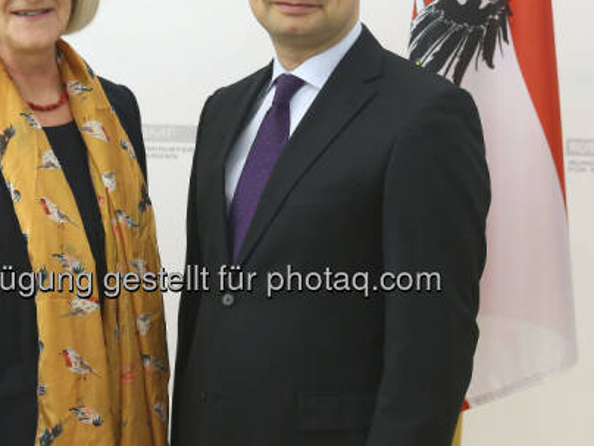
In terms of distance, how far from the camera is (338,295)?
1625 mm

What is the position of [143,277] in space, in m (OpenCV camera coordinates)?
(-0.28, 0.10, 1.80)

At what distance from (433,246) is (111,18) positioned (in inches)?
56.9

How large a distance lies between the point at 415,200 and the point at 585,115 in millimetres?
1529

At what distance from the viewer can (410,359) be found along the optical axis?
1575mm

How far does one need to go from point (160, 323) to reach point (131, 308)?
0.10m

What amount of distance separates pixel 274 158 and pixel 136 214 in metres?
0.30

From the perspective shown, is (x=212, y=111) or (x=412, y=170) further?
(x=212, y=111)

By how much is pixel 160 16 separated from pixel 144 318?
118cm

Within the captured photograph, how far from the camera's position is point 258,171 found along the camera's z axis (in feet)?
5.53

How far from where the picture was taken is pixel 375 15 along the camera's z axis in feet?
9.04

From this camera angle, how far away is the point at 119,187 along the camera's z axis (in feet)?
5.78

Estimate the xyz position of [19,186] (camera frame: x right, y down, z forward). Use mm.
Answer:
(-464, -61, 1624)

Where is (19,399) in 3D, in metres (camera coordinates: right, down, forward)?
(-0.46, 0.29, 1.63)

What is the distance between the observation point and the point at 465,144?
1614 mm

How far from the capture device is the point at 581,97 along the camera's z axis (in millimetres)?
2921

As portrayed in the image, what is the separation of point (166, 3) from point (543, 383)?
152 cm

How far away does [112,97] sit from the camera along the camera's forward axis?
6.26 ft

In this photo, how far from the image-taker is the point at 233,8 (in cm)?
271
